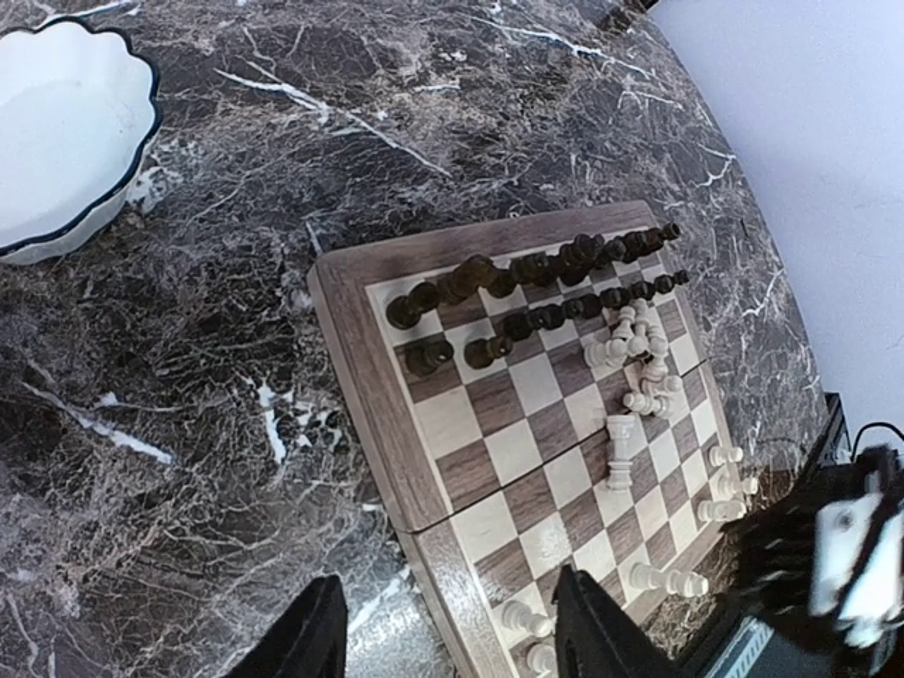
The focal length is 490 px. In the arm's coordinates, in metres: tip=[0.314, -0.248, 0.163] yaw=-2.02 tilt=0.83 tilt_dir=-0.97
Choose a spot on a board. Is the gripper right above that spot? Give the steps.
Board: pixel (488, 458)
Where the gripper would land: (301, 527)
Offset right in the picture: about 0.091 m
Offset up in the picture: about 0.036 m
Picture right, in the arm's axes = (cos(yaw), sin(yaw)) = (cos(-2.02), sin(-2.02)) = (-0.434, -0.901)
Picture up, in the arm's axes = (-sin(yaw), cos(yaw)) = (0.901, -0.434)
Move = offset right * picture right + offset up * picture up = 0.091 * (-0.434, -0.901) + 0.036 * (0.901, -0.434) = (-0.007, -0.098) m
Target = tip + move = (0.314, -0.248) + (-0.007, -0.098) = (0.307, -0.346) m
Distance to move = sqrt((-0.007)^2 + (-0.098)^2) = 0.098 m
Lined up (within 0.02 m)? 0.098 >= 0.02, so no
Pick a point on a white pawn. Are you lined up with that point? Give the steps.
White pawn: pixel (711, 512)
Where the gripper would land: (301, 527)
Offset right in the picture: about 0.287 m
Offset up in the picture: about -0.014 m (measured parallel to the ground, though from here the point appears above the landing spot)
Picture right, in the arm's axes = (cos(yaw), sin(yaw)) = (cos(-2.02), sin(-2.02)) = (-0.434, -0.901)
Picture up, in the arm's axes = (-sin(yaw), cos(yaw)) = (0.901, -0.434)
Move = offset right * picture right + offset up * picture up = 0.287 * (-0.434, -0.901) + (-0.014) * (0.901, -0.434) = (-0.137, -0.253) m
Target = tip + move = (0.314, -0.248) + (-0.137, -0.253) = (0.177, -0.501) m
Distance to move = sqrt((-0.137)^2 + (-0.253)^2) = 0.288 m
Lined up (within 0.02 m)? 0.288 >= 0.02, so no
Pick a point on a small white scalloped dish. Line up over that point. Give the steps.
Small white scalloped dish: pixel (79, 112)
Where the gripper would land: (301, 527)
Offset right in the picture: about -0.153 m
Offset up in the picture: about 0.205 m
Picture right, in the arm's axes = (cos(yaw), sin(yaw)) = (cos(-2.02), sin(-2.02)) = (-0.434, -0.901)
Picture up, in the arm's axes = (-sin(yaw), cos(yaw)) = (0.901, -0.434)
Move = offset right * picture right + offset up * picture up = -0.153 * (-0.434, -0.901) + 0.205 * (0.901, -0.434) = (0.251, 0.049) m
Target = tip + move = (0.314, -0.248) + (0.251, 0.049) = (0.565, -0.199) m
Distance to move = sqrt(0.251^2 + 0.049^2) = 0.256 m
Already lined up (within 0.02 m)? 0.256 >= 0.02, so no
